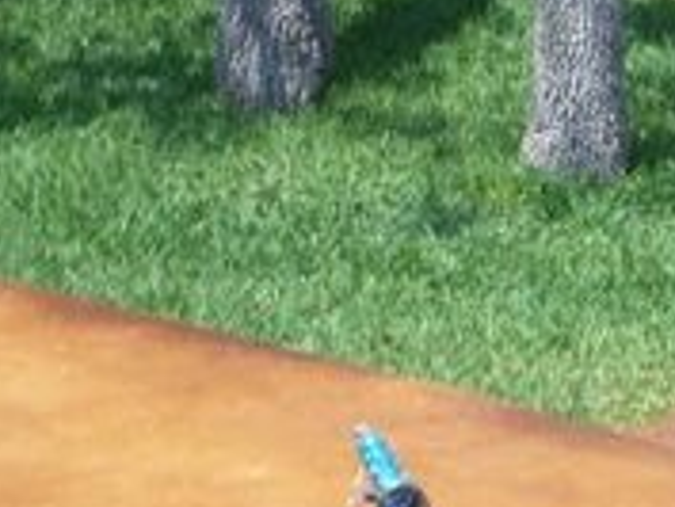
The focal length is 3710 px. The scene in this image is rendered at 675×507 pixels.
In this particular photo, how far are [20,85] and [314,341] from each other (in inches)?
112

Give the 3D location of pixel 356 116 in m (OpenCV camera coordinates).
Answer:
(0.06, -0.40, 10.93)

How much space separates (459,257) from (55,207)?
111 centimetres

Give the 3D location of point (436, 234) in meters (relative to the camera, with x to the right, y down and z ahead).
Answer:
(0.26, -0.05, 9.72)

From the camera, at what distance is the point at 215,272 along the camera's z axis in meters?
9.17

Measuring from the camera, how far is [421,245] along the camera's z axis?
9568 mm

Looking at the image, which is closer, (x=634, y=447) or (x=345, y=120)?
(x=634, y=447)

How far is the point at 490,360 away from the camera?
8451 millimetres

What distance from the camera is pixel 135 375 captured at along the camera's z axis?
706 centimetres

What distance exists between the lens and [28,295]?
7653 mm

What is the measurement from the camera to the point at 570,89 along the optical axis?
10245 mm

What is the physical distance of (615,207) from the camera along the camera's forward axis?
10016 millimetres

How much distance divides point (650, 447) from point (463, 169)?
148 inches

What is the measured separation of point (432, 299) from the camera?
29.6 ft

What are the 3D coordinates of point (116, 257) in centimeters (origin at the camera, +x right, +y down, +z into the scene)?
(-55, 1, 927)

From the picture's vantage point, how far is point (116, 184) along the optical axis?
1004 cm

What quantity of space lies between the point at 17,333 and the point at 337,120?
11.9ft

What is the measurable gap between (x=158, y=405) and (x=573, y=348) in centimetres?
193

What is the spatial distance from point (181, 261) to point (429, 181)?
45.1 inches
